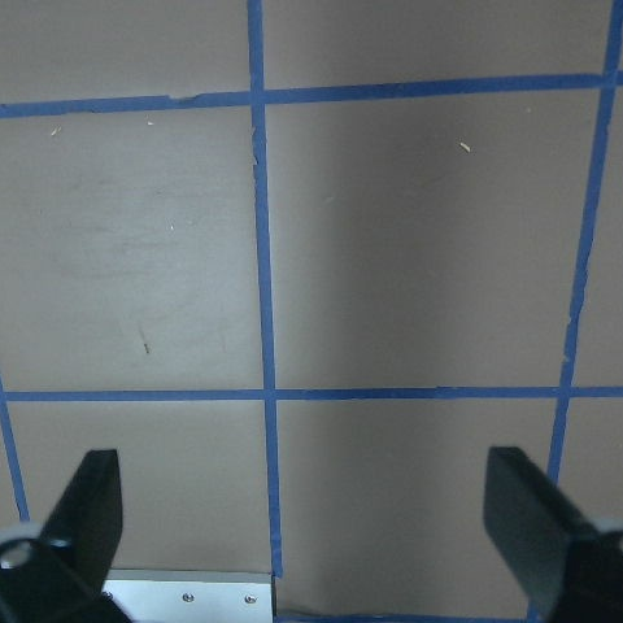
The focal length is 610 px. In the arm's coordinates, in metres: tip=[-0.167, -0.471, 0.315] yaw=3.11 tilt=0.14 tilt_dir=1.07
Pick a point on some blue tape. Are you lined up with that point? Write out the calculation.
Blue tape: pixel (589, 208)
Where the gripper would land: (309, 223)
Offset right in the image ≈ 0.205 m
Offset up in the image ≈ 0.011 m
Image right, in the arm's axes = (cos(yaw), sin(yaw)) = (cos(3.11), sin(3.11)) = (-1.000, 0.032)
Image up, in the arm's axes = (-sin(yaw), cos(yaw)) = (-0.032, -1.000)
Move = offset right · image right + offset up · image up = 0.205 · (-1.000, 0.032) + 0.011 · (-0.032, -1.000) = (-0.205, -0.004) m
Target = tip + move = (-0.167, -0.471) + (-0.205, -0.004) = (-0.372, -0.475) m
Length of the move = √((-0.205)² + (-0.004)²) = 0.205 m
Lined up (within 0.02 m)? 0.205 ≥ 0.02, so no
